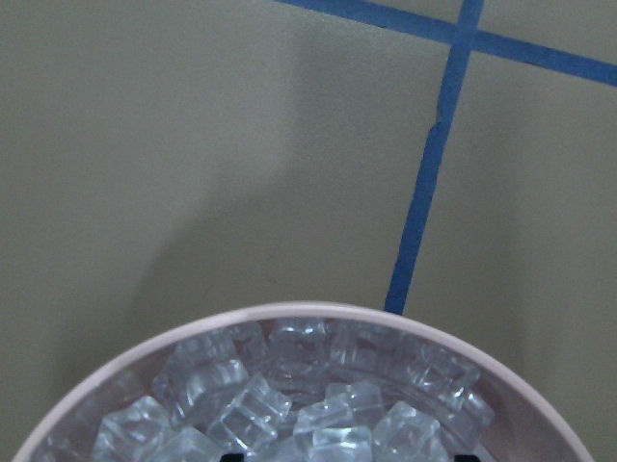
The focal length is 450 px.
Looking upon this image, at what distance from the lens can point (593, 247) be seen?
0.226 metres

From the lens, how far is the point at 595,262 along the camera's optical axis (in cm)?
22.6

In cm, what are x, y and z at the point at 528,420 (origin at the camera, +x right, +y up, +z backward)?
(7.2, -6.3, -14.7)

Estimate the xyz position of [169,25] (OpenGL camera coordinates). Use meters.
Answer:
(-0.069, 0.100, -0.217)

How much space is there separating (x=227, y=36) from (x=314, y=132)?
0.063m

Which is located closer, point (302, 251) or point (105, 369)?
point (105, 369)

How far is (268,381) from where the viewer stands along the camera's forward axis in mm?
177

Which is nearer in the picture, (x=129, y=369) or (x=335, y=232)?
(x=129, y=369)

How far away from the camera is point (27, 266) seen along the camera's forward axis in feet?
0.735

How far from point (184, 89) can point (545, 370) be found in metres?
0.231

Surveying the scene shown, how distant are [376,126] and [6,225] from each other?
0.629 ft

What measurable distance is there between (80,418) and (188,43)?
0.558ft

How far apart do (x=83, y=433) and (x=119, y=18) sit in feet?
0.610

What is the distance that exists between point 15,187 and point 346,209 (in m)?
0.165

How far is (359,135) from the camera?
0.221 m

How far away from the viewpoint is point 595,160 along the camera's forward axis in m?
0.223

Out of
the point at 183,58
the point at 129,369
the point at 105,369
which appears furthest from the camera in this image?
the point at 183,58

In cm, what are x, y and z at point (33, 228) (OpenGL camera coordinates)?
(-13.9, 0.0, -22.3)

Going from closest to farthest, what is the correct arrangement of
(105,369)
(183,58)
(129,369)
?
(105,369) < (129,369) < (183,58)

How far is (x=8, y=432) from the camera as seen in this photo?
0.229 meters

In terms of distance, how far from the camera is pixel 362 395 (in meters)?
0.174

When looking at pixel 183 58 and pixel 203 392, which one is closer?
pixel 203 392

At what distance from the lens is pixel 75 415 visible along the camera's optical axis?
0.471 ft
